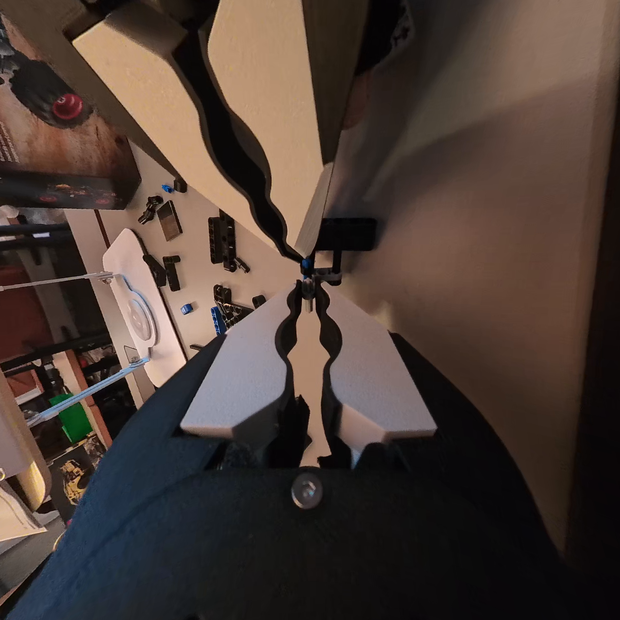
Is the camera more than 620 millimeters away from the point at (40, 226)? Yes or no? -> yes
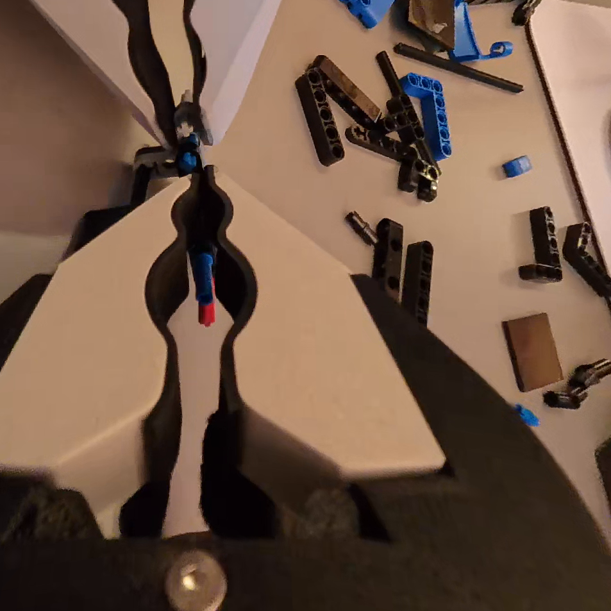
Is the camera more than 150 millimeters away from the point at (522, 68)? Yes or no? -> yes
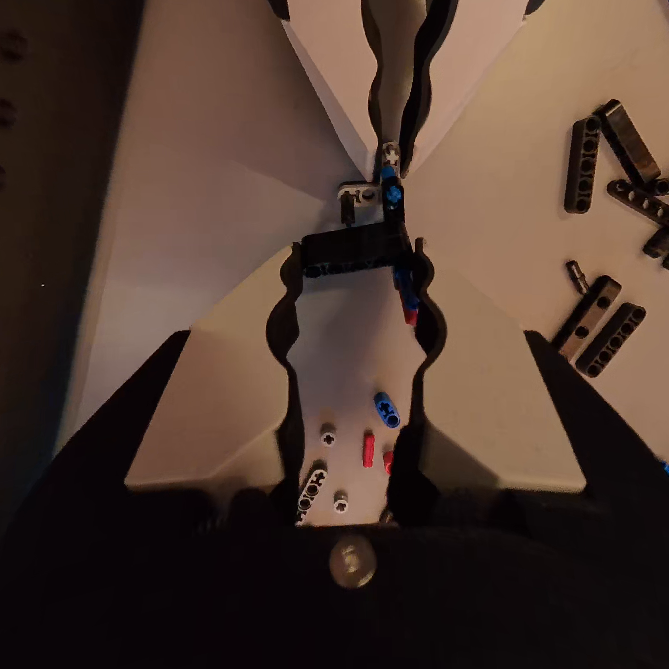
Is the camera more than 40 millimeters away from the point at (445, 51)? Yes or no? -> yes
